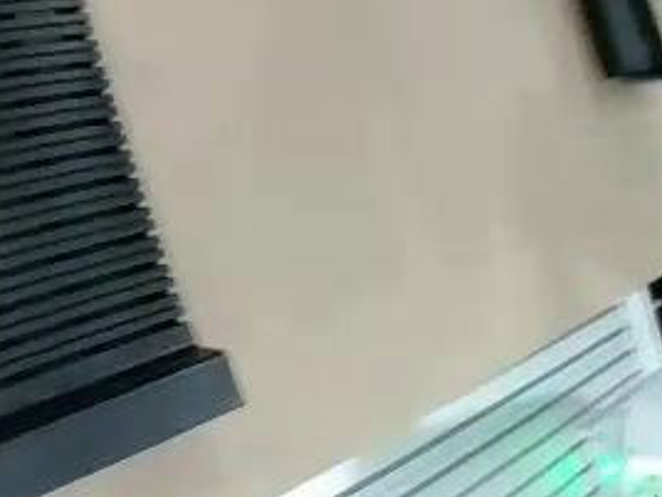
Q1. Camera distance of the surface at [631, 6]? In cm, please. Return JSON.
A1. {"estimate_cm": 94.2}

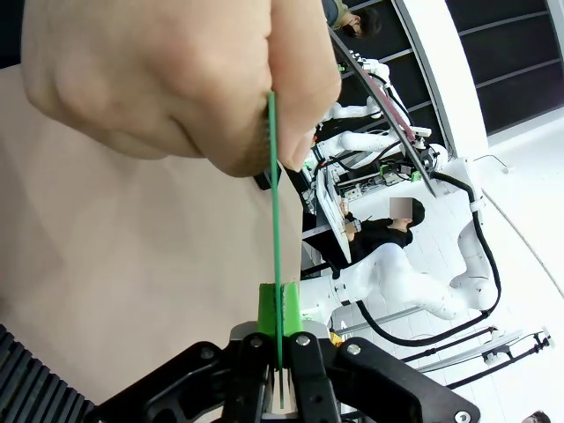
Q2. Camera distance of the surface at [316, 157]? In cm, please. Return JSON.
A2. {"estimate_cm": 201.6}

